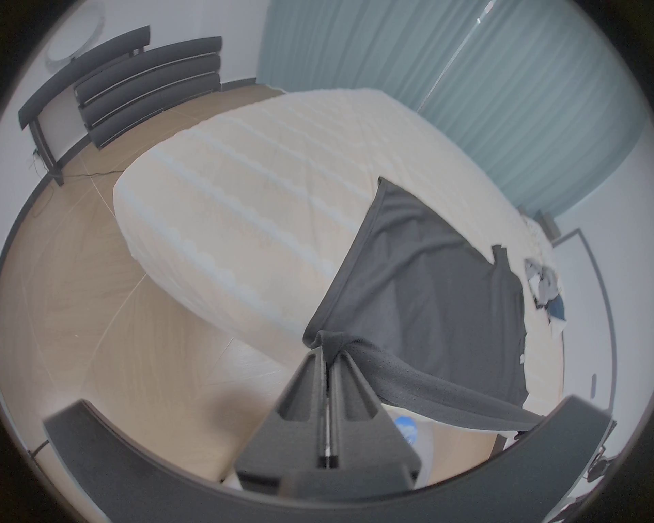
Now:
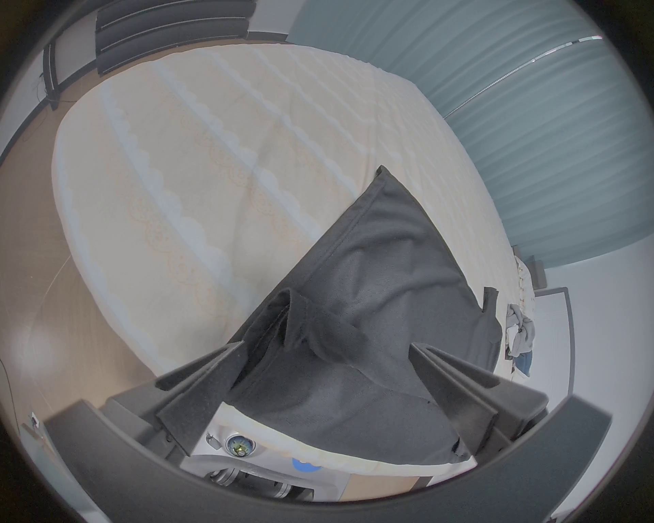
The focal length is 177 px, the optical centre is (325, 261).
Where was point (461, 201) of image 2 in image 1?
[449, 182]
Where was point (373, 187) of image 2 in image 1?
[380, 192]
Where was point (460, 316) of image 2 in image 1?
[473, 269]
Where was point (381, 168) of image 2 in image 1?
[380, 178]
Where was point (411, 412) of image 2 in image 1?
[456, 340]
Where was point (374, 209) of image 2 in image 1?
[384, 205]
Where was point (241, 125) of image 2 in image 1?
[287, 171]
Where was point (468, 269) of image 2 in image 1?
[470, 233]
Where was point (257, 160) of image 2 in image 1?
[307, 192]
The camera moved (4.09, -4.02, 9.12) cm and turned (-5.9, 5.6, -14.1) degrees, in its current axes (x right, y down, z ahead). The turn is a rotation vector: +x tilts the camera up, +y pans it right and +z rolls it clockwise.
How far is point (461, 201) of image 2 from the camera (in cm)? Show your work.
Same point in image 1: (449, 182)
Lens distortion: too large to triangulate
Depth by eye: about 39.8 cm
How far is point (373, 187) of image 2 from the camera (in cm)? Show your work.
Same point in image 1: (380, 192)
Lens distortion: small
With the camera's turn undone = (380, 192) rotated by (5.9, -5.6, 14.1) degrees = (381, 187)
Parallax in x = 381 - 373 = 8 px, too small to triangulate
Depth by eye: about 19.3 cm
